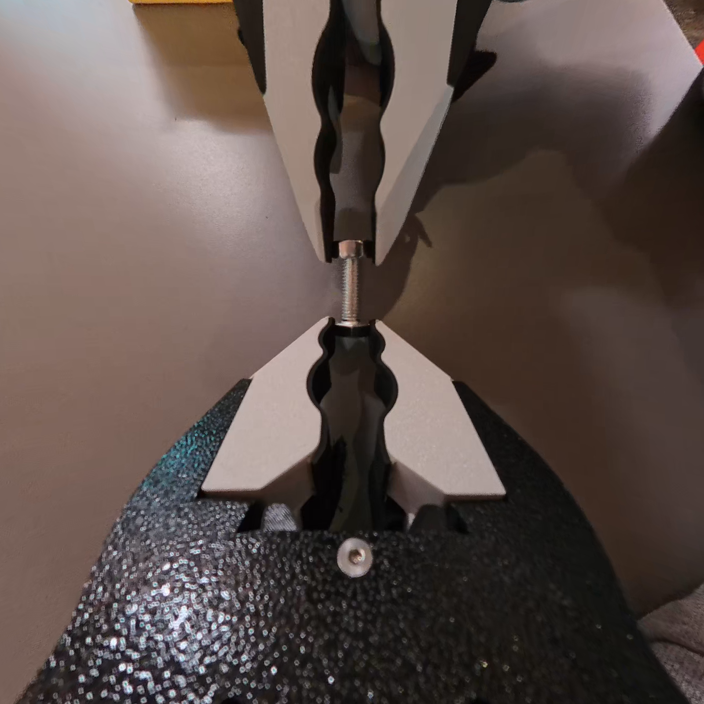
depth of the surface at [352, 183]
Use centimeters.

18.4 cm from the camera.

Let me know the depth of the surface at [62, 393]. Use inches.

I'd estimate 5.6 in.

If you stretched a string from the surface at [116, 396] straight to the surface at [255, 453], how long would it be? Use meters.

They're about 0.115 m apart.

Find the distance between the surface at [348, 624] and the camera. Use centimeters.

4.3 cm from the camera.

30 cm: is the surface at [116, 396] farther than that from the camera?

no

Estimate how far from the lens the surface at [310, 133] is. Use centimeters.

The camera is 11.3 cm from the surface at [310, 133].

